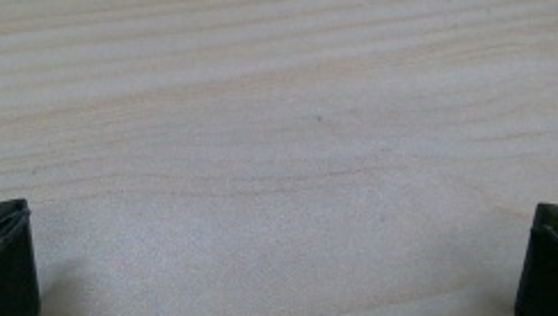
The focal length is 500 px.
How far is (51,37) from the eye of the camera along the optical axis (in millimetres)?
129

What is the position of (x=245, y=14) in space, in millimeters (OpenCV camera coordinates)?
(-9, -39, 138)

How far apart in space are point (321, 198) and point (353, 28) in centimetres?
5.1

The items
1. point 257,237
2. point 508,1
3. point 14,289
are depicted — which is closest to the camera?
point 14,289

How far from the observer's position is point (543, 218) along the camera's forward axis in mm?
85

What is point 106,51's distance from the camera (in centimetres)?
12.8

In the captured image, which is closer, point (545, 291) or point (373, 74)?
point (545, 291)

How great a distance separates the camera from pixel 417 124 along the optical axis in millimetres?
125

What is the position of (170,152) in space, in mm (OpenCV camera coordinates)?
(-26, -1, 115)

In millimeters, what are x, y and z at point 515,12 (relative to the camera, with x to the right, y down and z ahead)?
(64, -39, 146)

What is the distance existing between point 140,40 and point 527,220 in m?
0.103

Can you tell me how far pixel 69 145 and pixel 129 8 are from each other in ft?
0.147

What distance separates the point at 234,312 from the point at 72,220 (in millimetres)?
41

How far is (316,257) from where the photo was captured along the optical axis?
10.6cm

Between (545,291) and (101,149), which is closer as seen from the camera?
(545,291)

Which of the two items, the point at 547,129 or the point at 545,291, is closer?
the point at 545,291

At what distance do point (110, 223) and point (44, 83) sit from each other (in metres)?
0.043

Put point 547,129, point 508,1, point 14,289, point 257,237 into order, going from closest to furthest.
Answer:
point 14,289
point 257,237
point 547,129
point 508,1

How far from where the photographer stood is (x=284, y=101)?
125 millimetres

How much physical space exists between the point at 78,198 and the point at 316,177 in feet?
0.177

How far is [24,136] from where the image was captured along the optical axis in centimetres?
11.4

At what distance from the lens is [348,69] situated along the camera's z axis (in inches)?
5.18

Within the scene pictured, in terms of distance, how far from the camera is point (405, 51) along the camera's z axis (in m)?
0.136
